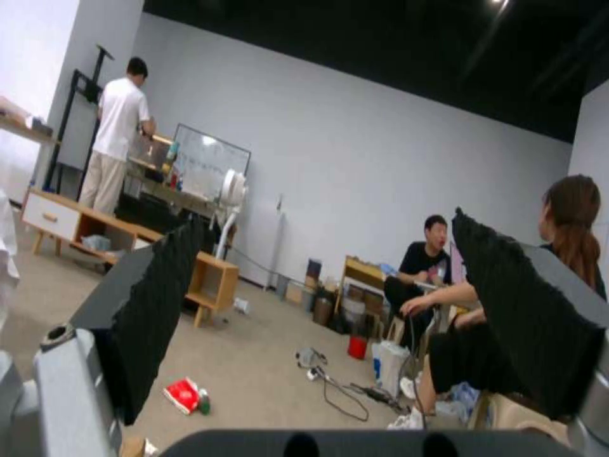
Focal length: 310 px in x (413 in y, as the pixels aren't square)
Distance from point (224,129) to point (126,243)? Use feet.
Looks like 11ft.
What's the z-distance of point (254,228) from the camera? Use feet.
Its depth is about 17ft.
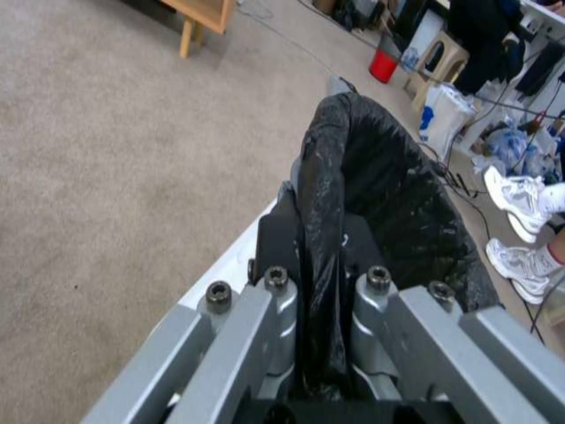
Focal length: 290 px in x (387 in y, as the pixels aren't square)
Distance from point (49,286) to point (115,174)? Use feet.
Looks like 1ft.
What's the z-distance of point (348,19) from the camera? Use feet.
Its depth is about 9ft.
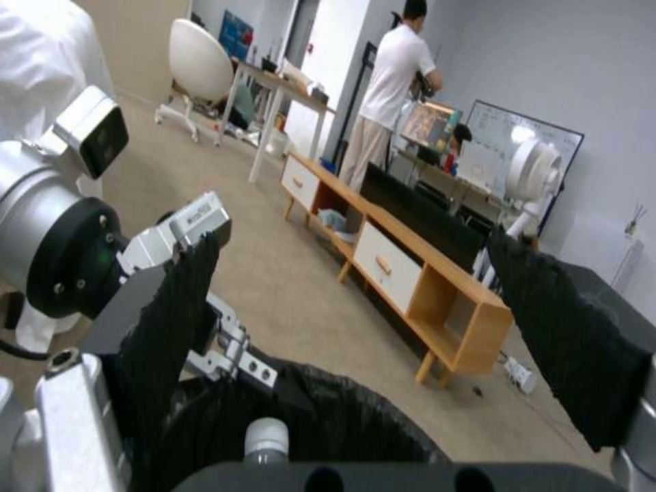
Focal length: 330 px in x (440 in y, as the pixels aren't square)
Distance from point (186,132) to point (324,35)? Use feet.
Looks like 7ft.
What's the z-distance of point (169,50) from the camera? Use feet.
Its depth is about 11ft.
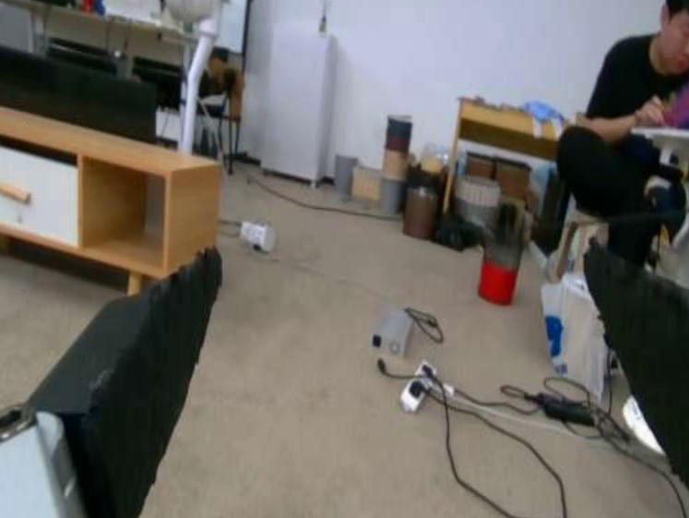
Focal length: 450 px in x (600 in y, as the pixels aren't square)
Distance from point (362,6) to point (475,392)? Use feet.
Looks like 11ft.
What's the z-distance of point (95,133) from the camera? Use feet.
Its depth is about 5ft.
